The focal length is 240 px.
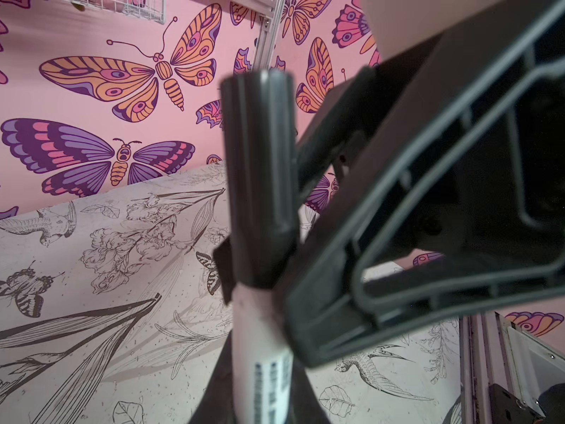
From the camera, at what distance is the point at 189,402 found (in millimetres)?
270

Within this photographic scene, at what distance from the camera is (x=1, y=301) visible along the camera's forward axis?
0.884 feet

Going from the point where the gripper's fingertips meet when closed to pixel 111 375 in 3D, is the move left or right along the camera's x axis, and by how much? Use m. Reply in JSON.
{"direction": "left", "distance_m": 0.188}

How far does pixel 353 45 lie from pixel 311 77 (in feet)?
0.378

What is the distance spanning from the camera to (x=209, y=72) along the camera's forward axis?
0.569 meters

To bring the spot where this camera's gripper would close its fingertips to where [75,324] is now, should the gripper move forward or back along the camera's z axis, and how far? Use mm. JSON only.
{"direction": "forward", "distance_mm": 188}

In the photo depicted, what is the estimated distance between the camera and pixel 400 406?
1.178 feet

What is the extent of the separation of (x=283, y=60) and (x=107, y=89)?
1.473 ft

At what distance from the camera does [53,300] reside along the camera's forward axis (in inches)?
11.49

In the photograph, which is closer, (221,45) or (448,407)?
(448,407)

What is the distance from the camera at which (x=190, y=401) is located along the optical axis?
0.271 m

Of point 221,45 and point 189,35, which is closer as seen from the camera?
point 189,35

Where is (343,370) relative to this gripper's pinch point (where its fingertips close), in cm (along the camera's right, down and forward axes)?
(9.8, 16.9, 27.3)

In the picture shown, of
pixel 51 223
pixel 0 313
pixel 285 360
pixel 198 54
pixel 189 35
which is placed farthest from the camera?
pixel 198 54

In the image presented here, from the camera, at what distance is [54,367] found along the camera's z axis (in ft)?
0.804

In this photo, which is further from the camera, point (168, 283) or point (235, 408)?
point (168, 283)

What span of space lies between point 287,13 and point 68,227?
67.8 centimetres

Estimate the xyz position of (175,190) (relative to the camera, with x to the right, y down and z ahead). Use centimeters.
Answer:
(-26.6, -5.0, 55.9)

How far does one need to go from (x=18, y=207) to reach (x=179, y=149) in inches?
13.15

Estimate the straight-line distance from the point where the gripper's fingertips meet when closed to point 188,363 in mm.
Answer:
268

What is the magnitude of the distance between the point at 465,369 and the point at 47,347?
0.625 metres

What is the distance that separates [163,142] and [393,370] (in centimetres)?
62.8

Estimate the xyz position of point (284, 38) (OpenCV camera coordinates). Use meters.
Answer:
(0.001, -0.439, 0.637)

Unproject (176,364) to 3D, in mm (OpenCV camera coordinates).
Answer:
(-137, 180, 293)

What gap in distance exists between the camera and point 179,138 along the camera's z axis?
59.0cm

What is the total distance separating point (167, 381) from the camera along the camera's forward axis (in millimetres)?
276

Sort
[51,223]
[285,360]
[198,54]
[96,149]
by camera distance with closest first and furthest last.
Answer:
[285,360] < [51,223] < [96,149] < [198,54]
